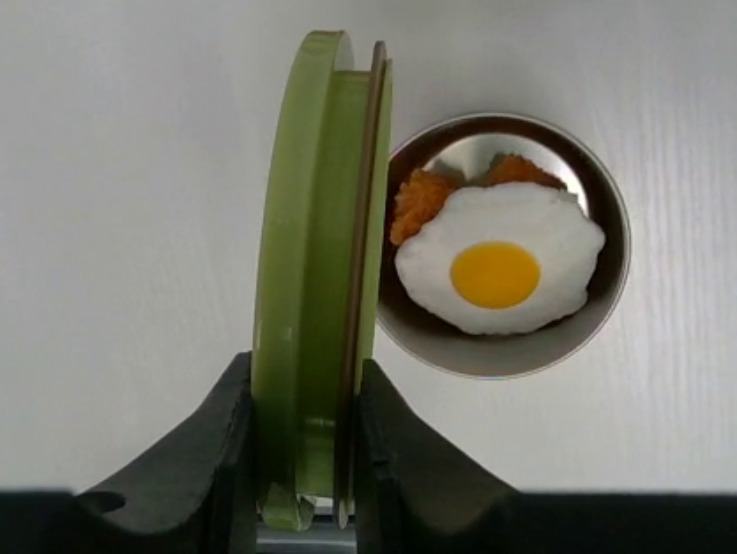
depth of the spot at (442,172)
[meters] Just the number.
0.342
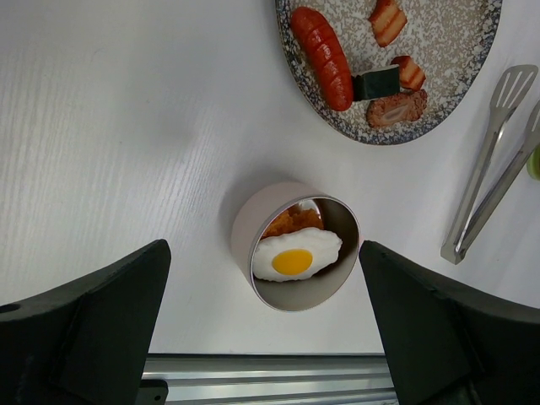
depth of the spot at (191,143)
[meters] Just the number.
0.285
